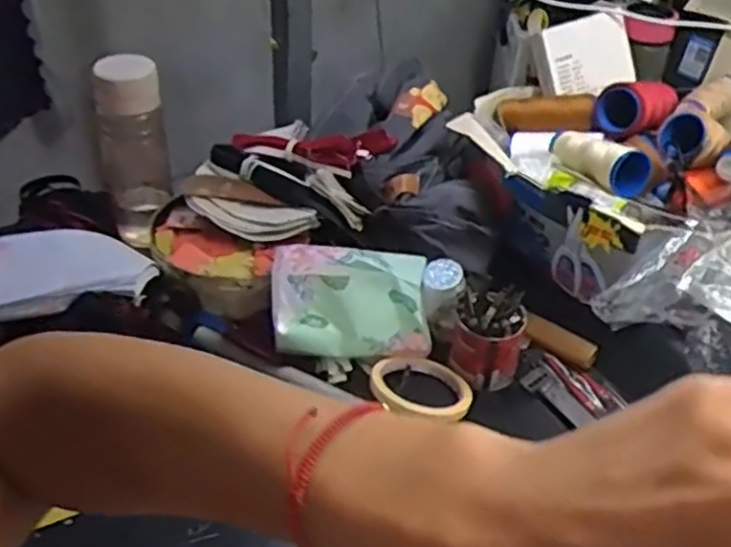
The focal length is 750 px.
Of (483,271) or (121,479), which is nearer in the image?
(121,479)

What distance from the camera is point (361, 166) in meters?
0.808

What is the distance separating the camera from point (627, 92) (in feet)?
2.356

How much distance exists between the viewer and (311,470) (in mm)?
200

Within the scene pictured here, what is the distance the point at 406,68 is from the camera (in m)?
0.936

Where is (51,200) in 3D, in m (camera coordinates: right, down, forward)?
(-0.406, -0.094, 0.963)

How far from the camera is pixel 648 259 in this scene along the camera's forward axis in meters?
0.615

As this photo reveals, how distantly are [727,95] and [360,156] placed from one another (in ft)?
1.305

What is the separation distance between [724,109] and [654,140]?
95 mm

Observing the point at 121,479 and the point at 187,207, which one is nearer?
the point at 121,479

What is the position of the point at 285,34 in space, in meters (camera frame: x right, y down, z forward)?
(-0.103, -0.309, 0.966)

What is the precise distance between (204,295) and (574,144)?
15.74 inches

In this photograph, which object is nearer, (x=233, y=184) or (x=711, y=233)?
(x=711, y=233)

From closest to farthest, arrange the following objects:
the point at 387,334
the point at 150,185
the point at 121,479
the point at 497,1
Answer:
the point at 121,479
the point at 387,334
the point at 150,185
the point at 497,1

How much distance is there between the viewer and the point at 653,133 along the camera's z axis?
2.448ft

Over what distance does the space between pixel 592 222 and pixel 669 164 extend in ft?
0.424

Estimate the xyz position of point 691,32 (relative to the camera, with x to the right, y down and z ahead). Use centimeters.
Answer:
(35.8, -26.5, 82.0)

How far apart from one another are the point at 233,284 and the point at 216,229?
99mm

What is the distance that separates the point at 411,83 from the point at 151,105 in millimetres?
315

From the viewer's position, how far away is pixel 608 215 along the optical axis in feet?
2.074

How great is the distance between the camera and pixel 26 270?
0.792 m

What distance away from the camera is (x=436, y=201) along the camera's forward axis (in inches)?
29.37

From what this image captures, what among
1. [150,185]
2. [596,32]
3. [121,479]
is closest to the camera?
[121,479]
